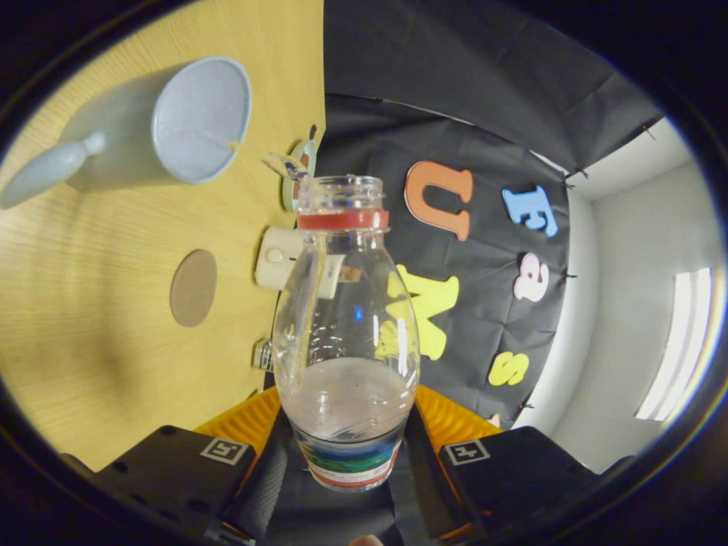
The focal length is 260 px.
If you stretched a string from the round brown coaster at <193, 287> straight to the surface at <238, 171>, how long would it be?
A) 23.2 cm
B) 7.4 cm
C) 41.0 cm
D) 13.1 cm
A

If you stretched a string from the surface at <191, 297> straight to the small metal clip at <264, 353>, how long would it be?
A) 8.1 cm
B) 3.9 cm
C) 34.9 cm
D) 16.8 cm
C

If you stretched a string from the surface at <198, 344> straight to the surface at <456, 450>, how long would it be?
A) 20.4 cm
B) 78.6 cm
C) 40.0 cm
D) 10.4 cm
C

If you stretched a string from the surface at <367, 343> straight to the surface at <192, 332>, how long would it be?
A) 75.9 cm
B) 34.9 cm
C) 165.1 cm
B

Which one is deeper in the image, the small metal clip at <264, 353> or the round brown coaster at <193, 287>?
A) the small metal clip
B) the round brown coaster
A

Compare the surface at <494, 313> with the surface at <238, 171>: which one is closer to the camera?
A) the surface at <238, 171>
B) the surface at <494, 313>
A

Give me the range from the camera to the surface at <456, 450>.
A) 13.6 cm
B) 6.4 cm
B

